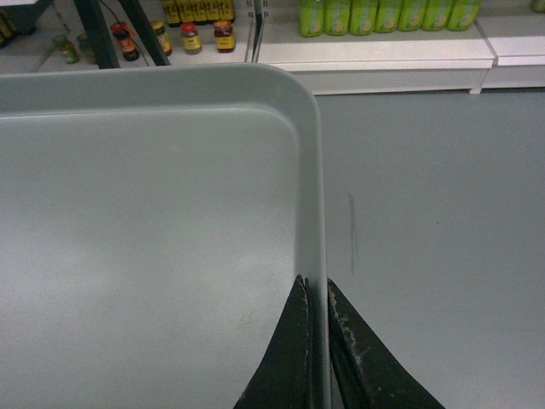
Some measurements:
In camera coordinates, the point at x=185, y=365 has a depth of 10 cm.
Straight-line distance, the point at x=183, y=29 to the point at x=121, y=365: 146 cm.
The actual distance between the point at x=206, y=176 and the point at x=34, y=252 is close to 6 cm.
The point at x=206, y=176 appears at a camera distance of 13 cm.
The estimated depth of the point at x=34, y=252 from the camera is 12 cm.
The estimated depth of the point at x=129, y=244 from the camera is 11 cm.
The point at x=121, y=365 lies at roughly 10 cm from the camera.
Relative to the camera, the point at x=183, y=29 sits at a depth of 131 cm.
